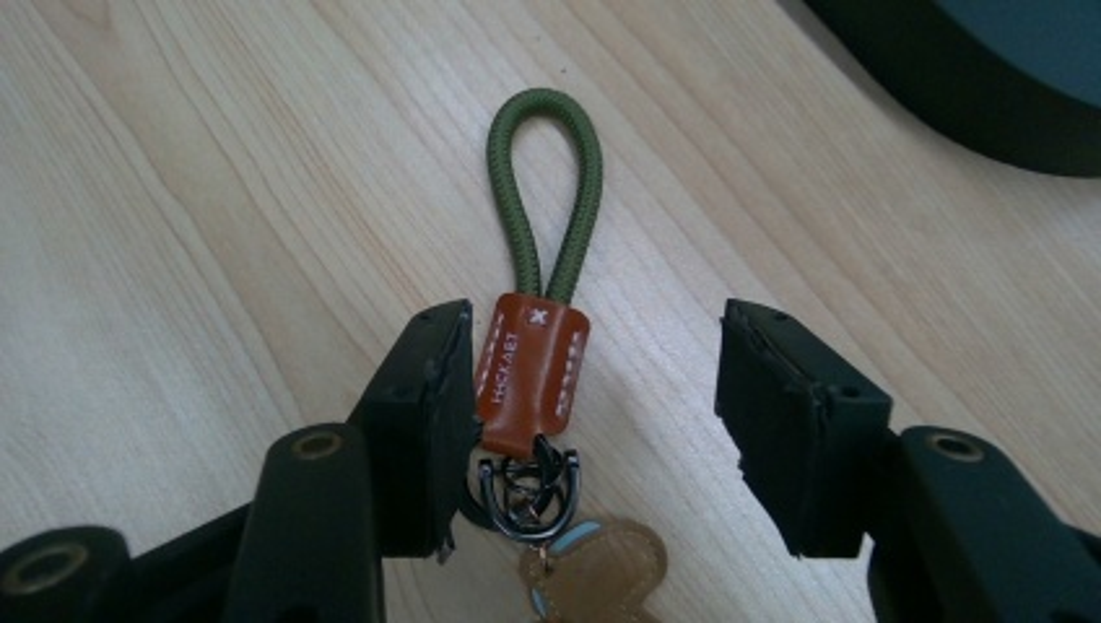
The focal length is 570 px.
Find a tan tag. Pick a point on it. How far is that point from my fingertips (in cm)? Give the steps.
Where the fingertips would meet: at (594, 344), depth ≈ 11.2 cm
Tan tag: at (593, 577), depth ≈ 13.8 cm
Forward = object depth − fingertip depth = 13.8 − 11.2 = 2.6 cm
Right of the fingertips ≈ 0.2 cm
Down from the fingertips ≈ 5.9 cm
Distance = √(forward² + right² + down²) = √(2.6² + 0.2² + 5.9²) = 6.5 cm
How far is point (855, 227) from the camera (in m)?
0.16
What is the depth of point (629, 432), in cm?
15.0
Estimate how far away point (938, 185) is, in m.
0.17
